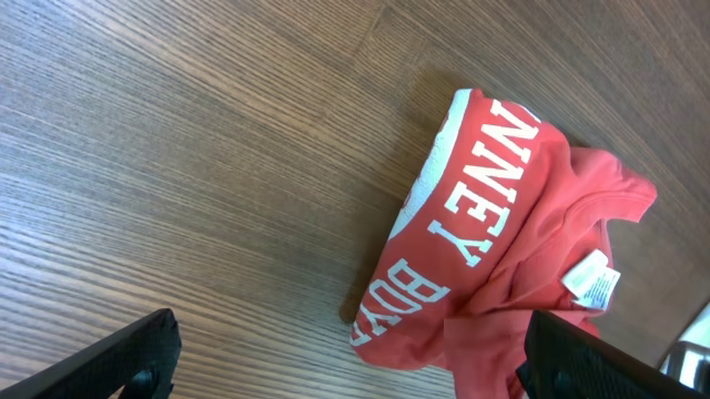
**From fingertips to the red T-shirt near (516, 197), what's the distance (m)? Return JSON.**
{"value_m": 0.196}

